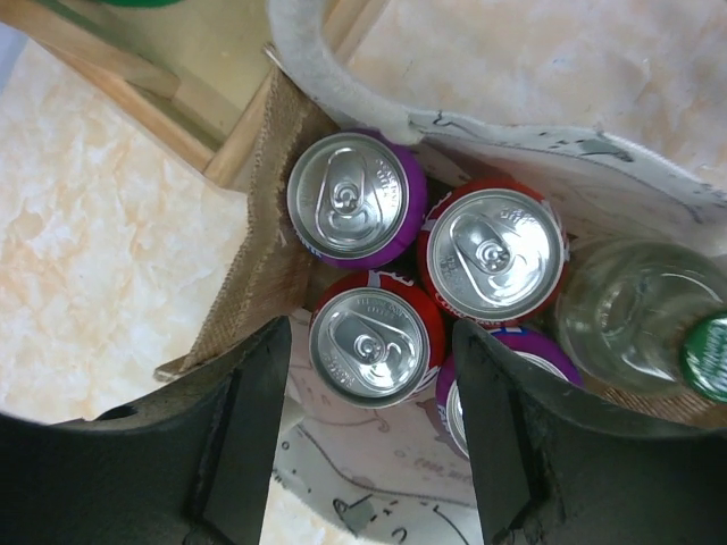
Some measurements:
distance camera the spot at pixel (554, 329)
19.6 centimeters

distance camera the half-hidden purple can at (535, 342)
18.8 centimeters

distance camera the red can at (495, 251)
18.1 centimeters

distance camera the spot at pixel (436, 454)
22.4 centimeters

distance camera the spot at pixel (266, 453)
11.8 centimeters

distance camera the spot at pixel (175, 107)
31.8 centimeters

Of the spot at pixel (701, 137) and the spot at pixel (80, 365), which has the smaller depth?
the spot at pixel (701, 137)

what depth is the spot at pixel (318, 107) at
18.8 centimeters

